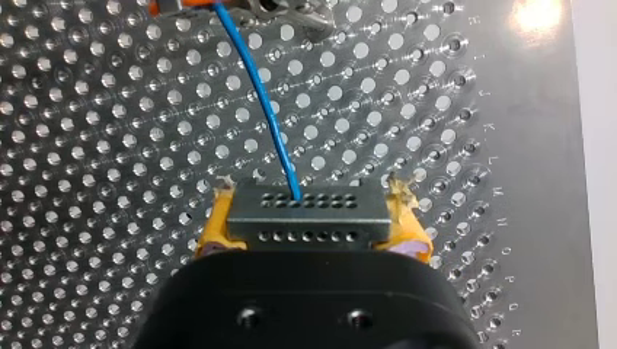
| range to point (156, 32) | 27.1 cm |
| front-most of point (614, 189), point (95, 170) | point (614, 189) |
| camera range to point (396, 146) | 26.9 cm |
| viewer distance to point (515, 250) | 27.7 cm |
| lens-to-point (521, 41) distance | 24.3 cm |
